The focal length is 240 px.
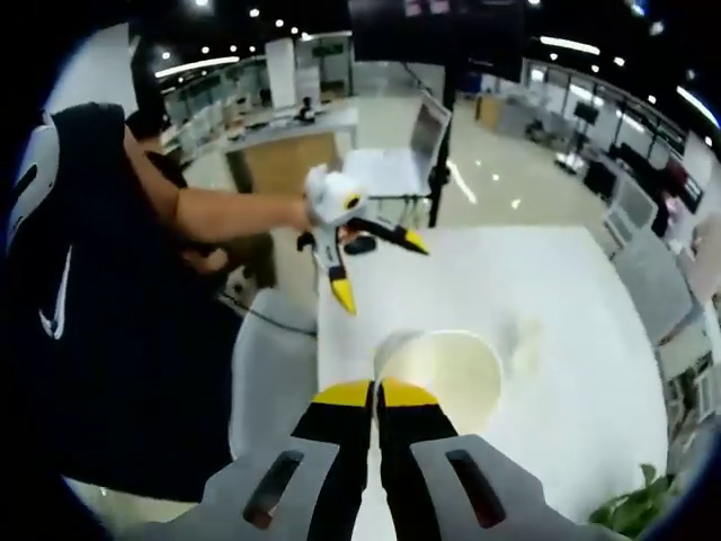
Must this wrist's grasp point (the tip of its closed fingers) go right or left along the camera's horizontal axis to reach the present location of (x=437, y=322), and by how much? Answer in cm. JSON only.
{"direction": "right", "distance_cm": 14.6}

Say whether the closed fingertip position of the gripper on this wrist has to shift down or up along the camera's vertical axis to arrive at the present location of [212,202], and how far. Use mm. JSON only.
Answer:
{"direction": "up", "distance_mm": 175}

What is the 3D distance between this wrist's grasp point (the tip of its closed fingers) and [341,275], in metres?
0.195

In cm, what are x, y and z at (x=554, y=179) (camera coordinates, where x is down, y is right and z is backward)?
(-154.3, 300.0, -283.7)

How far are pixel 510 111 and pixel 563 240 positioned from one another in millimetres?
4747

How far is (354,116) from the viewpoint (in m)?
1.751

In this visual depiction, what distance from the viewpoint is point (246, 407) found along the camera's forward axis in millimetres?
316

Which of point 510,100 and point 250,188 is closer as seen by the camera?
point 250,188

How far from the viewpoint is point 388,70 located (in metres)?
4.577

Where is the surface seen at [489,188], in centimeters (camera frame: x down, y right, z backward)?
(-104.2, 144.1, -254.4)

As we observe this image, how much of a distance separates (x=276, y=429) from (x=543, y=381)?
60.1 centimetres

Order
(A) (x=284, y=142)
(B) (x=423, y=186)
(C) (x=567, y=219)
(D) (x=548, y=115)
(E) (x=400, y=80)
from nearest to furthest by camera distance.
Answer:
(B) (x=423, y=186) → (A) (x=284, y=142) → (C) (x=567, y=219) → (D) (x=548, y=115) → (E) (x=400, y=80)

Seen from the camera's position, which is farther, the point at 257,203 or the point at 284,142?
the point at 284,142

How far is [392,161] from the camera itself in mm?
757

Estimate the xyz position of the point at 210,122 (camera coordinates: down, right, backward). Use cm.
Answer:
(-374.3, -399.0, -397.8)

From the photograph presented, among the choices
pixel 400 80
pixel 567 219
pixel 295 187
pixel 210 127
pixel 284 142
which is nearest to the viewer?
pixel 284 142

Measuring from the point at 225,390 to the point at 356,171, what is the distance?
70.2 centimetres

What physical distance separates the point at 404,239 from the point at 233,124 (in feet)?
22.261

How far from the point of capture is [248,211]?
342 millimetres

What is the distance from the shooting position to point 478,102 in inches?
156.54

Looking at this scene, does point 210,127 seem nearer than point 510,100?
No

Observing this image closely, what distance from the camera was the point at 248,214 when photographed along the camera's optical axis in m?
0.343

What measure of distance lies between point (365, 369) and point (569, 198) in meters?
3.841

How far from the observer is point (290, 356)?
0.451m

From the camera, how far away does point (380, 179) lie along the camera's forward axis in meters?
0.686

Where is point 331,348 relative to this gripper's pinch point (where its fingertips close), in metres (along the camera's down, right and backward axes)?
(0.112, -0.101, -0.383)

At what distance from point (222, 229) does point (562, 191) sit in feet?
13.472
